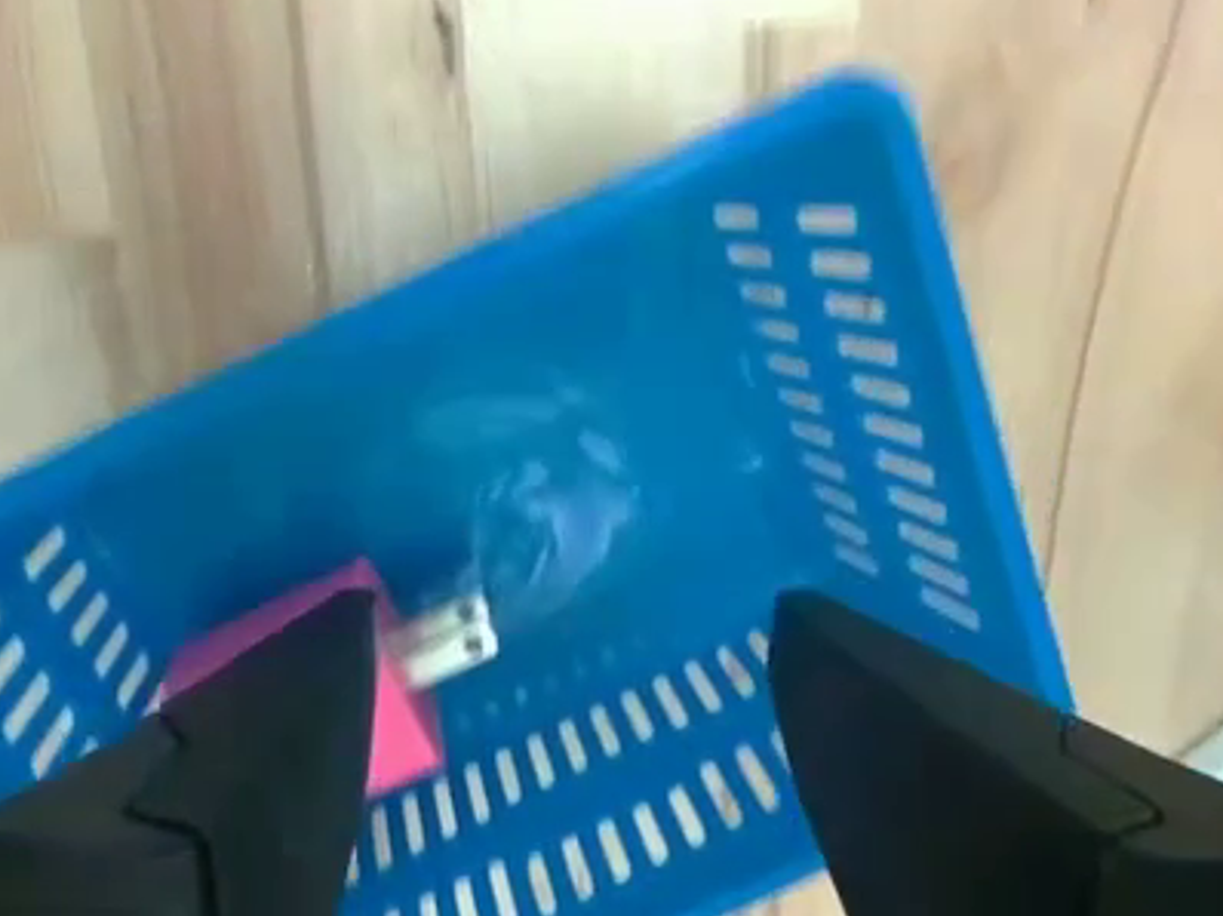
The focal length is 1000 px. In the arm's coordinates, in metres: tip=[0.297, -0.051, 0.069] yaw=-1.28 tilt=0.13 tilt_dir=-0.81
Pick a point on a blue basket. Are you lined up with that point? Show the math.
Blue basket: pixel (640, 422)
Where the gripper would land: (491, 425)
Gap right in the picture ~ 0.028 m
Gap up in the picture ~ 0.000 m
Picture right, in the arm's axes = (cos(yaw), sin(yaw)) = (cos(-1.28), sin(-1.28)) = (0.287, -0.958)
Picture up, in the arm's axes = (-sin(yaw), cos(yaw)) = (0.958, 0.287)
Move = gap right * picture right + gap up * picture up = 0.028 * (0.287, -0.958) + 0.000 * (0.958, 0.287) = (0.008, -0.027) m
New position = tip + move = (0.297, -0.051) + (0.008, -0.027) = (0.305, -0.078) m
Distance to move = sqrt(0.008**2 + (-0.027)**2) = 0.028 m
Lined up (within 0.02 m)? 0.028 >= 0.02, so no
